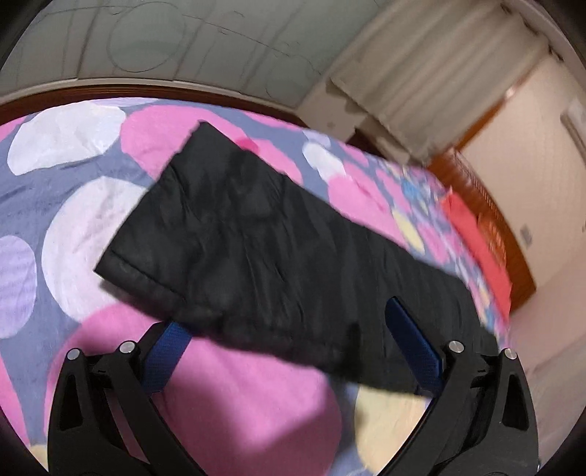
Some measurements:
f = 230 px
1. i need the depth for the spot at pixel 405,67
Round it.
51 in
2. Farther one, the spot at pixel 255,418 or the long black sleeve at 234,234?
The long black sleeve at 234,234
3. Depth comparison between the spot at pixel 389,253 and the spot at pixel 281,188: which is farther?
The spot at pixel 389,253
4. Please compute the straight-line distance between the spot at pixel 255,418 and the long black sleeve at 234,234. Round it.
4 in
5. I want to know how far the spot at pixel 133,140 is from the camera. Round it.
5 in
